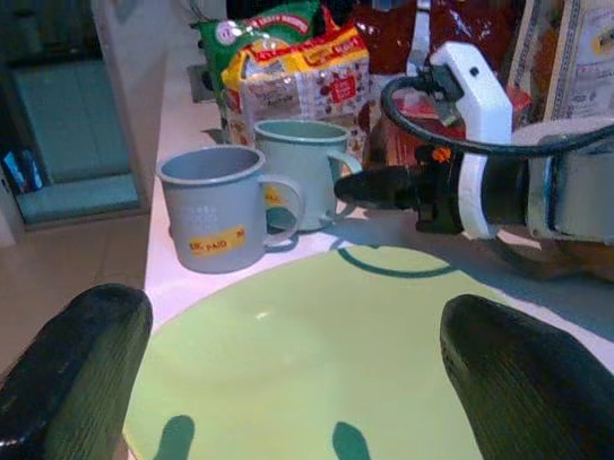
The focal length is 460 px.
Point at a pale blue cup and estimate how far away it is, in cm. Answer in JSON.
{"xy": [213, 187], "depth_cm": 32.0}
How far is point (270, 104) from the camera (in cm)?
46.0
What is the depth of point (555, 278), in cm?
31.0
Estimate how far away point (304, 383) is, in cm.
25.3
